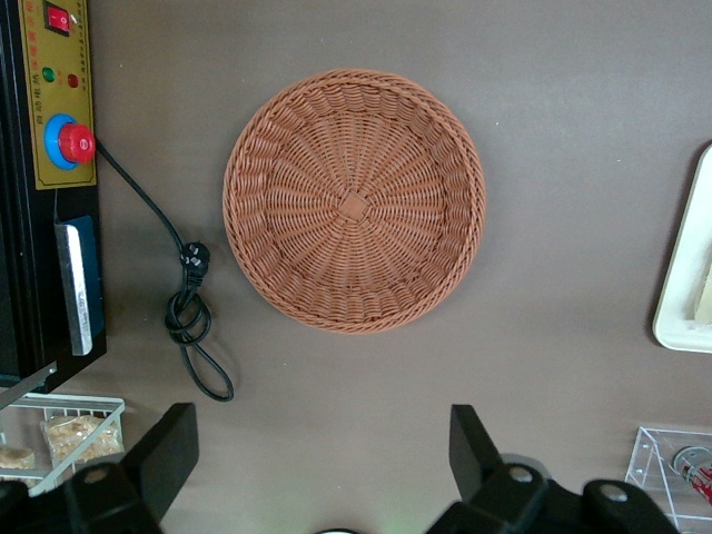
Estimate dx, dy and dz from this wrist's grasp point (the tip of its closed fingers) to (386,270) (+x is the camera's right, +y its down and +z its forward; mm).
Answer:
(46, -55, 374)

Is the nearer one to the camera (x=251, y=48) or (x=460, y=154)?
(x=460, y=154)

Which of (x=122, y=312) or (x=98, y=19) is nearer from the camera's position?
(x=98, y=19)

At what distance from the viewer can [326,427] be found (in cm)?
61.7

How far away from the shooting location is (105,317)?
1.915 feet

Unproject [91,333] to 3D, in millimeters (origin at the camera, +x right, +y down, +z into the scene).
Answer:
(-325, 73, 521)

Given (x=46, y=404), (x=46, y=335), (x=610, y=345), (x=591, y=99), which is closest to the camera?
(x=46, y=335)

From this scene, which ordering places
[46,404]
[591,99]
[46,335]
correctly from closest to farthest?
[46,335], [591,99], [46,404]

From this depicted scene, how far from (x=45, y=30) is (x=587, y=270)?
64.8cm

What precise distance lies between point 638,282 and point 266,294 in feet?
1.517

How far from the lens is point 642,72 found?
47.9cm

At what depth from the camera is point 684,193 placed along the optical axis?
0.510 metres

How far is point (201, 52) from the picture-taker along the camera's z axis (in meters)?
0.495

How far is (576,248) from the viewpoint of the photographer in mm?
533

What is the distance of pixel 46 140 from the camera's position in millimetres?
429

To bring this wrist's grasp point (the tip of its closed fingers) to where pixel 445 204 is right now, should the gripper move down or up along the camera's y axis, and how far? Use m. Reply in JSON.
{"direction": "up", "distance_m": 0.133}

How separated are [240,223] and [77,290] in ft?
0.619

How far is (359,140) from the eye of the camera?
500 millimetres

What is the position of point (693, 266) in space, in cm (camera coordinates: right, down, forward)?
(41.0, -0.8, 52.5)

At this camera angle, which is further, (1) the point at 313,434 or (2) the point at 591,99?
(1) the point at 313,434

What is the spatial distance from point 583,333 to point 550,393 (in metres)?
0.095

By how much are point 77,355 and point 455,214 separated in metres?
0.458

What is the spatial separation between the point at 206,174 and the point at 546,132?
41.0 centimetres

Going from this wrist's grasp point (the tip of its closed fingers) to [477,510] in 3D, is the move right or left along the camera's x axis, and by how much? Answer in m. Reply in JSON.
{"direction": "right", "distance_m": 0.036}

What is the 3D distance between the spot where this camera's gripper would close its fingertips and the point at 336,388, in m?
0.451

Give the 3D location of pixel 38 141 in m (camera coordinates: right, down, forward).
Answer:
(-0.315, -0.129, 0.421)

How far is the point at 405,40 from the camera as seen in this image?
0.482 m
